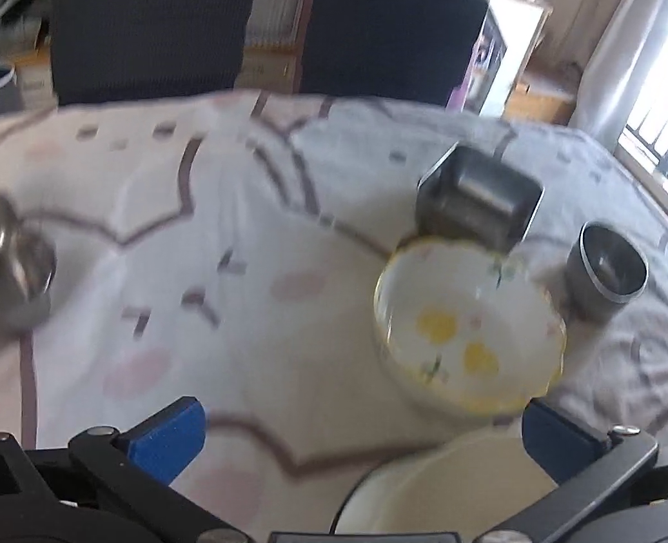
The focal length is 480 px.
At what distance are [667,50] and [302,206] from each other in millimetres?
3026

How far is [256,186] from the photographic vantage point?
453mm

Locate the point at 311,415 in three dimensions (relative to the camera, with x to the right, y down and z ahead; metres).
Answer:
(-0.015, 0.094, 0.305)

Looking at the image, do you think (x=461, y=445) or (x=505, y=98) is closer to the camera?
(x=461, y=445)

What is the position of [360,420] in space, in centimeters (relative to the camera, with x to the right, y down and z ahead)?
(1.7, 9.9, 30.9)

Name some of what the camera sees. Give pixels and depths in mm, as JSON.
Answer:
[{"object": "round steel bowl", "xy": [610, 270], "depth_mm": 463}, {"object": "cream two-handled bowl", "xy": [448, 483], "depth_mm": 222}, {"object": "square steel tin", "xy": [478, 205], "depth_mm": 505}]

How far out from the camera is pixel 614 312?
0.400 meters

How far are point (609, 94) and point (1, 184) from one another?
9.724 ft

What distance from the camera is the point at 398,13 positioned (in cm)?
95.8

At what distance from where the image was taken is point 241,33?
0.872 meters

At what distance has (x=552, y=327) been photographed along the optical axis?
1.137 ft

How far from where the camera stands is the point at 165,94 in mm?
898

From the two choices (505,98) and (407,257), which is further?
(505,98)

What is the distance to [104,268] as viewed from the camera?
35.2 cm

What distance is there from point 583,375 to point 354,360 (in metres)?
0.204

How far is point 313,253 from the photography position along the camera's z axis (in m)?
0.407

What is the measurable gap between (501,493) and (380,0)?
100.3 centimetres

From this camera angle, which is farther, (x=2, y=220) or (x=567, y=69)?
(x=567, y=69)
